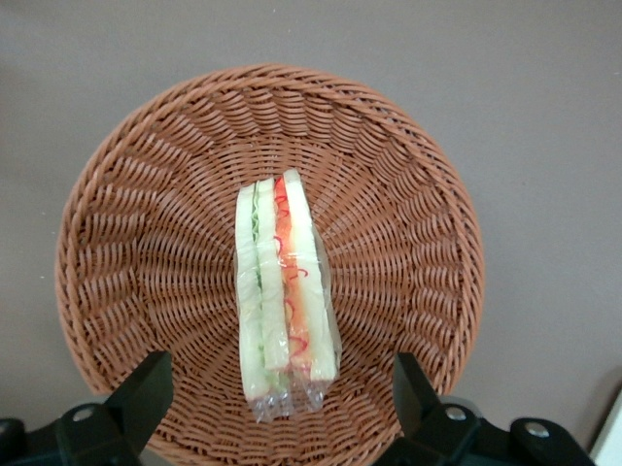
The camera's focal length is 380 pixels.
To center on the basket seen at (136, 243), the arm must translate left.
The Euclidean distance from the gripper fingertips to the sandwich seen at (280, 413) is 5 centimeters.
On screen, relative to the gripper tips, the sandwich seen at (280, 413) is lower.
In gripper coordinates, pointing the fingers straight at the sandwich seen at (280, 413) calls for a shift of 1 centimeter left and 5 centimeters down.
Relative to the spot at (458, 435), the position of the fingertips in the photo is higher.
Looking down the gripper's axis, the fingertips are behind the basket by 14 centimeters.
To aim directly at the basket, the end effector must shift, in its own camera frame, up.
